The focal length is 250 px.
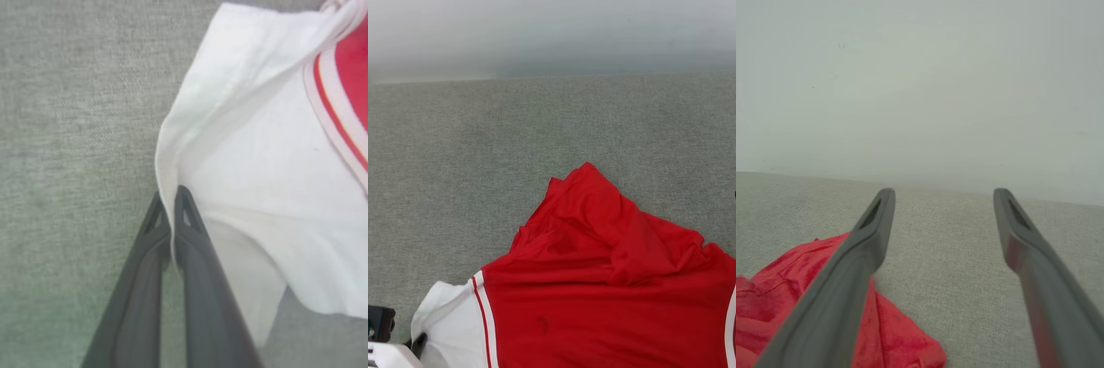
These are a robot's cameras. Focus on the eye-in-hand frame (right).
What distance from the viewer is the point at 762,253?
33.6 centimetres

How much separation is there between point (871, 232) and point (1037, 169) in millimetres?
568

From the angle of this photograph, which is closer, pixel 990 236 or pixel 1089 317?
pixel 1089 317

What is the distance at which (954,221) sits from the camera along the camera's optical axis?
0.368 metres

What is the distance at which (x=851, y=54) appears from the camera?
1.909 feet

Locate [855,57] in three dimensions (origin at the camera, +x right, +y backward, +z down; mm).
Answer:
(-150, -582, -294)

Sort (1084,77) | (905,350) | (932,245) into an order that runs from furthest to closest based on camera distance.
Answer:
(1084,77), (932,245), (905,350)

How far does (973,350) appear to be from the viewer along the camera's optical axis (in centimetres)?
21.0

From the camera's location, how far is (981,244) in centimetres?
32.0

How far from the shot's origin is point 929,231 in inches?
13.81

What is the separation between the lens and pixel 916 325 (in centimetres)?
23.5

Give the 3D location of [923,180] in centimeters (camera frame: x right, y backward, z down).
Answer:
(0.9, -68.0, -1.1)

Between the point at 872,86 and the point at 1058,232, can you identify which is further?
the point at 872,86

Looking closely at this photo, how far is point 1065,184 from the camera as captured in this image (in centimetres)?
56.5

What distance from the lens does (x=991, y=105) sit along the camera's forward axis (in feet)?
1.757

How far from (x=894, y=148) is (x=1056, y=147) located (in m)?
0.392

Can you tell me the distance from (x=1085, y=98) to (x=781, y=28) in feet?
2.327

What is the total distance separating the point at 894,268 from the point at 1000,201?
22.9cm

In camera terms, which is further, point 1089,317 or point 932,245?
point 932,245

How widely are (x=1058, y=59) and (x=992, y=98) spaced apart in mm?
144

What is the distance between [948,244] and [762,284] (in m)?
0.208

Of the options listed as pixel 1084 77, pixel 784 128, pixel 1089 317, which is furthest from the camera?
pixel 784 128

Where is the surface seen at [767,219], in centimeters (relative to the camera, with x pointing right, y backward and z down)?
(-23.6, -40.5, 5.5)
